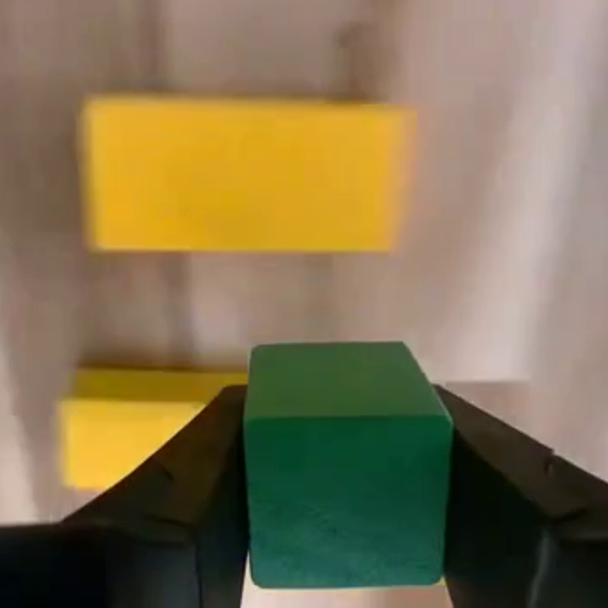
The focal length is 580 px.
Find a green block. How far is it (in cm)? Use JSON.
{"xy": [349, 469], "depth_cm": 8.1}
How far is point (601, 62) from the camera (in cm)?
13.0
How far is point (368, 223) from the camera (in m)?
0.123
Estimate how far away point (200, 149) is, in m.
0.114
